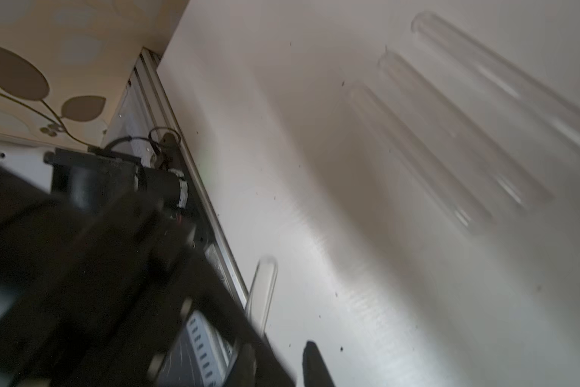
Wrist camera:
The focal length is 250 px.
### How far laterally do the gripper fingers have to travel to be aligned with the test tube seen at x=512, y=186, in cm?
right by 15.3 cm

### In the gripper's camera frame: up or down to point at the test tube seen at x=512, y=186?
up

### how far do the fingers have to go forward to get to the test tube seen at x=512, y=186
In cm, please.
~9.2 cm

